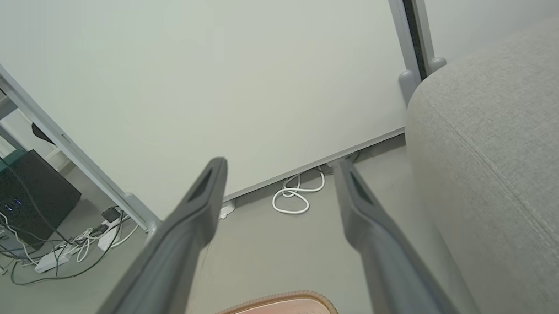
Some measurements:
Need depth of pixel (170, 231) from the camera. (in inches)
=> Approx. 2.9 inches.
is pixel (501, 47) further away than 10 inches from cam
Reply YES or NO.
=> YES.
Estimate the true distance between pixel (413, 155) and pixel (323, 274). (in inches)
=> Approx. 13.7 inches.
